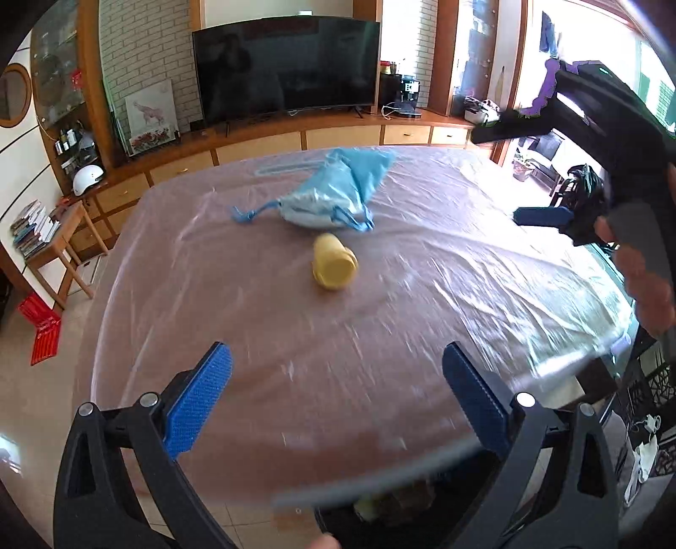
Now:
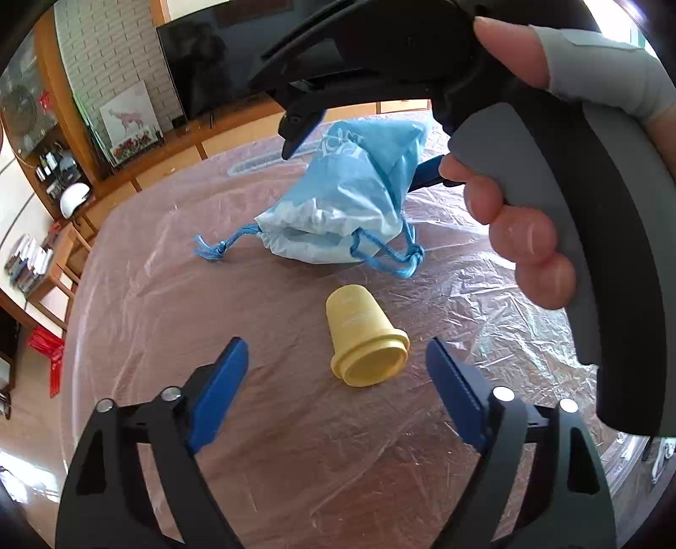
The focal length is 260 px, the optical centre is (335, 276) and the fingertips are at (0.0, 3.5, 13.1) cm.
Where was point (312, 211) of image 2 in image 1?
[313, 194]
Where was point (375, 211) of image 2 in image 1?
[348, 200]
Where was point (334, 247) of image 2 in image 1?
[322, 216]
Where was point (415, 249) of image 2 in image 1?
[367, 220]
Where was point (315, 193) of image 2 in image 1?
[315, 186]
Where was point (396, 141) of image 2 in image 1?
[368, 163]
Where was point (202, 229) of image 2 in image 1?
[235, 204]
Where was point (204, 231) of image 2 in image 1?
[237, 205]
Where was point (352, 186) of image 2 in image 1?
[337, 185]
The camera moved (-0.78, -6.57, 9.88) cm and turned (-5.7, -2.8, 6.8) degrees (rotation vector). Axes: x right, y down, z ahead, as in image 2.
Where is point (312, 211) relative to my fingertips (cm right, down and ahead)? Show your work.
Same point in image 1: (313, 194)
Lens distortion: too large to triangulate
Estimated depth ≈ 13.4 cm
Right of the camera = (x - centre x) × depth / focal length = (312 - 335) × 13.4 / 260 = -1.2 cm
Down from the camera = (y - centre y) × depth / focal length = (211 - 276) × 13.4 / 260 = -3.4 cm
From the fingertips = (right, down, depth) - fingertips = (-1.2, -3.4, 13.4) - (0.0, 3.5, 13.1) = (-1.2, -6.9, 0.3) cm
Would closing now pinch that exact spot? no
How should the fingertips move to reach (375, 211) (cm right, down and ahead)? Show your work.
Same point in image 1: (348, 200)
Lens distortion: too large to triangulate
Estimated depth ≈ 13.1 cm
Right of the camera ≈ 2.1 cm
Down from the camera ≈ -3.4 cm
From the fingertips = (right, down, depth) - fingertips = (2.1, -3.4, 13.1) - (0.0, 3.5, 13.1) = (2.1, -6.9, 0.0) cm
Would closing now pinch that exact spot? no
